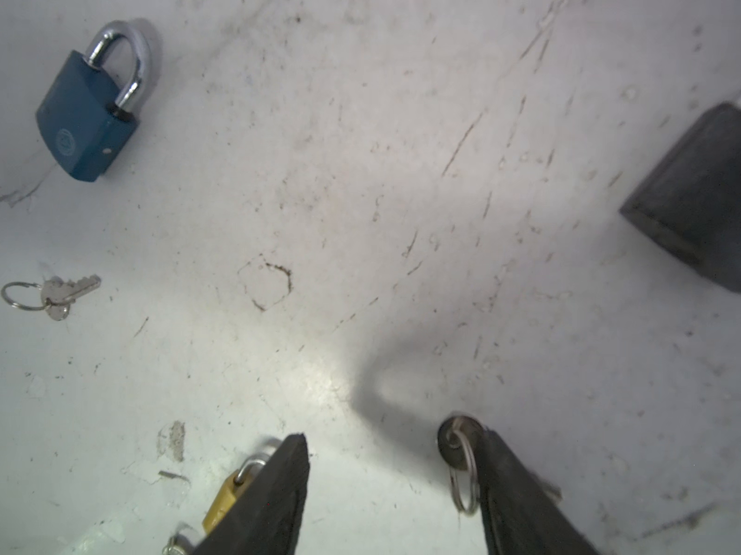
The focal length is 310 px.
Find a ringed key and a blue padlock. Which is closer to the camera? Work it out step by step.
Ringed key: pixel (455, 447), depth ≈ 10.2 cm
Blue padlock: pixel (88, 115), depth ≈ 12.7 cm
Compare the depths: 10.2 < 12.7
Closer to the camera: ringed key
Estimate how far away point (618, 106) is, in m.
0.085
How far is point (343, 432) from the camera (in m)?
0.116
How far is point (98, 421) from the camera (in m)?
0.158
